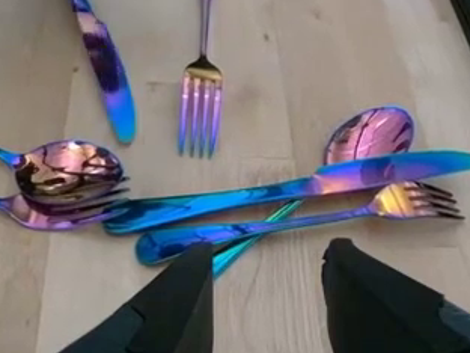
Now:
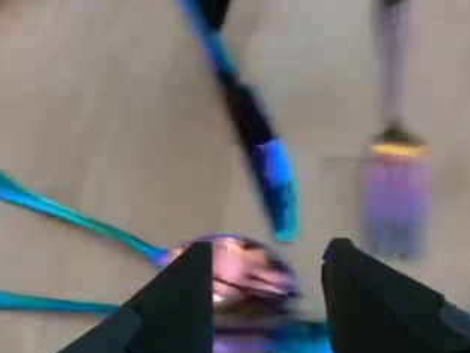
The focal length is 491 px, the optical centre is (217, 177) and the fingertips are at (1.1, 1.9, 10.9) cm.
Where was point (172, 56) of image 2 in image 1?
out of view
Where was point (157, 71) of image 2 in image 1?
[3, 3]
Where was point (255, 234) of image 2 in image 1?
[95, 139]
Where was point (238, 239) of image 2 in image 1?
[80, 142]
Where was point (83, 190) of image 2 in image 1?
out of view
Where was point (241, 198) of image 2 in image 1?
[82, 112]
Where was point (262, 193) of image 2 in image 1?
[103, 108]
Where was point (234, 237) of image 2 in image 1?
[77, 141]
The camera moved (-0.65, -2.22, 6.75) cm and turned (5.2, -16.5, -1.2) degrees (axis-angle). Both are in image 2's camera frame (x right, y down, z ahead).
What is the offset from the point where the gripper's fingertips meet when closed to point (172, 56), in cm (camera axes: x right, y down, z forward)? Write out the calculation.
Match in image 1: out of view, so can't triangulate
Depth by eye ≈ 31.2 cm
Right of the camera = (x - centre x) · depth / focal length = (172 - 217) · 31.2 / 491 = -2.9 cm
Down from the camera = (y - centre y) · depth / focal length = (56 - 177) · 31.2 / 491 = -7.7 cm
From the fingertips = (right, down, depth) - fingertips = (-2.9, -7.7, 31.2) - (1.1, 1.9, 10.9) = (-4.0, -9.6, 20.3) cm
If I closed now, would that point be between the fingertips? no
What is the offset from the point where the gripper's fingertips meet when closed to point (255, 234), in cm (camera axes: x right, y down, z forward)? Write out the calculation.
Match in image 1: (95, 139)
Lens distortion: small
Without the rotation = (95, 139) rotated by (-5.2, 16.5, 1.2) degrees = (239, 183)
Disparity in y = 183 - 234 = -51 px
Pixels from centre = 183 - 177 = 6 px
Depth = (focal length · move down - pixels from centre · move ahead) / disparity = (491 · (-2.22) - 6 · 6.75) / (-51) = (-1090.02 - 40.5) / (-51) = -1130.52 / (-51) = 22.2 cm
Right of the camera = (x - centre x) · depth / focal length = (255 - 217) · 22.2 / 491 = 1.7 cm
Down from the camera = (y - centre y) · depth / focal length = (234 - 177) · 22.2 / 491 = 2.6 cm
From the fingertips = (right, down, depth) - fingertips = (1.7, 2.6, 22.2) - (1.1, 1.9, 10.9) = (0.6, 0.7, 11.3) cm
If I closed now, would that point be between the fingertips? no
